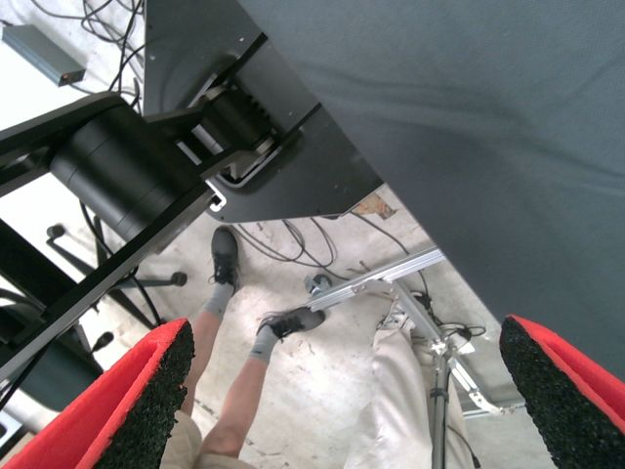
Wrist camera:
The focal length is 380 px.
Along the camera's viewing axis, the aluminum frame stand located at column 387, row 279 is 1.26 m out.
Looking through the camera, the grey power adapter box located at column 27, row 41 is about 1.17 m away.
